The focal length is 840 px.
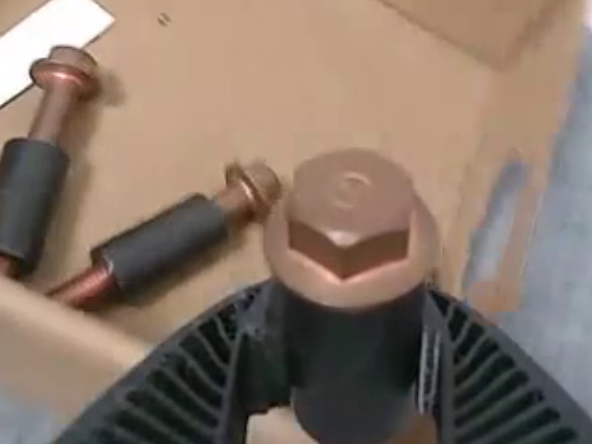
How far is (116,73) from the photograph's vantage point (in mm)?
278

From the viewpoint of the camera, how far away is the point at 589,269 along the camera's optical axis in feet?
0.982

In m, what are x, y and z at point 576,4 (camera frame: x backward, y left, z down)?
(-0.261, -0.090, -0.070)

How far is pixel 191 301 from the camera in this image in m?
0.250

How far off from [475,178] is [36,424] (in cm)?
15.3

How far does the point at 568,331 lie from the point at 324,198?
20.4cm

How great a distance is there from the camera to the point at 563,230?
11.94 inches

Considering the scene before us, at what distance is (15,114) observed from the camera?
0.263 m

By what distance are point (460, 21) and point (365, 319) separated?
226mm

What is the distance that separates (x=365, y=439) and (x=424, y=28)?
22.5cm

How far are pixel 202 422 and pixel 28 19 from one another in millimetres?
207

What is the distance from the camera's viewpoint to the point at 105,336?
0.177 meters

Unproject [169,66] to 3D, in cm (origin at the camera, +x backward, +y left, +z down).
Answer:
(-28.4, 4.2, -5.2)

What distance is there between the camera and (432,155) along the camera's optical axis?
0.298 metres

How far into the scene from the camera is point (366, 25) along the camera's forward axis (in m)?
0.315

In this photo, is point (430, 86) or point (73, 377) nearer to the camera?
point (73, 377)

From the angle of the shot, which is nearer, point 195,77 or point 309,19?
point 195,77

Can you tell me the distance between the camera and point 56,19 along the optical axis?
0.278 m

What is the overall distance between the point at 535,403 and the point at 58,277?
0.563 feet

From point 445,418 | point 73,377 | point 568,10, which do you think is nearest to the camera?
point 445,418

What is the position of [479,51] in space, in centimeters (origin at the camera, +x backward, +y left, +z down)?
(-31.7, -7.1, -6.6)

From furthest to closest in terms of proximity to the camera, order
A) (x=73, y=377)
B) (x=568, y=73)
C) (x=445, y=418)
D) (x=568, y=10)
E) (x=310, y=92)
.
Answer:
(x=310, y=92) > (x=568, y=10) > (x=568, y=73) > (x=73, y=377) > (x=445, y=418)

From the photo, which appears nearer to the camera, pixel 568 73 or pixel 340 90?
pixel 568 73
